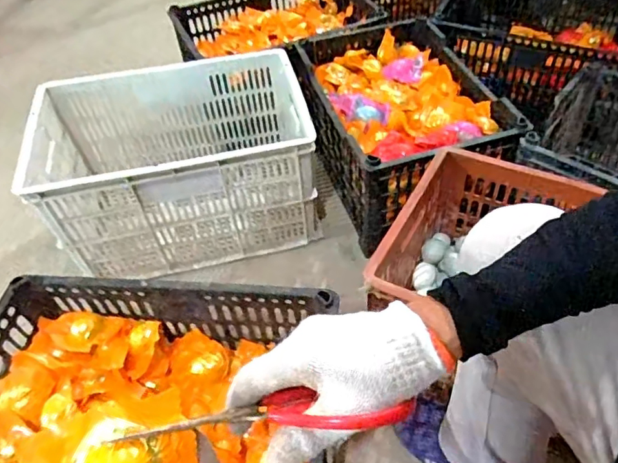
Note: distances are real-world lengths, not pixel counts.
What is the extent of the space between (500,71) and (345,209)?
497 millimetres

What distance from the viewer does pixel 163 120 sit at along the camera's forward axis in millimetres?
1079

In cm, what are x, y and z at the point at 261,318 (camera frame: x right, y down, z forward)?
(-6.5, 12.1, 69.9)

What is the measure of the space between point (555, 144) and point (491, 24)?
16.53 inches

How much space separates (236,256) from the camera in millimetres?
993

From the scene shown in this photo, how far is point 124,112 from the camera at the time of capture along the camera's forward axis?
1050 millimetres

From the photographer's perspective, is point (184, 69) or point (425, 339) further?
point (184, 69)

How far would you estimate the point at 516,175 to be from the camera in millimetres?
747

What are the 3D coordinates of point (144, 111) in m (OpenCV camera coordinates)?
(-0.337, -0.248, 1.057)

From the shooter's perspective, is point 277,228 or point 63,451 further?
point 277,228

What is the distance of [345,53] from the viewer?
1136 mm

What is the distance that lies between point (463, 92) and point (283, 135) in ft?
1.351

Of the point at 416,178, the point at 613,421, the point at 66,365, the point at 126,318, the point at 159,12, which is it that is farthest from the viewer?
the point at 159,12

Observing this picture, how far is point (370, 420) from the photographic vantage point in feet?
0.985

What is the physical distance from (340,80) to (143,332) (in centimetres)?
64.5

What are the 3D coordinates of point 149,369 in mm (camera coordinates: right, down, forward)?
(-228, 198, 738)

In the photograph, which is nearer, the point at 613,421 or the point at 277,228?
the point at 613,421

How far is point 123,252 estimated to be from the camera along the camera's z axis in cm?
93.2

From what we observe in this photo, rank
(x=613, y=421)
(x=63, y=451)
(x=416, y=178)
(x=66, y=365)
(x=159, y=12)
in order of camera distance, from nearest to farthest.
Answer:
1. (x=63, y=451)
2. (x=613, y=421)
3. (x=66, y=365)
4. (x=416, y=178)
5. (x=159, y=12)

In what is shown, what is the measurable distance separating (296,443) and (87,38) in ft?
6.479

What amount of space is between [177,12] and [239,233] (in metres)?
0.623

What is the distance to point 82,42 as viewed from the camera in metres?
1.898

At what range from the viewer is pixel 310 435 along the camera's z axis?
30.3 centimetres
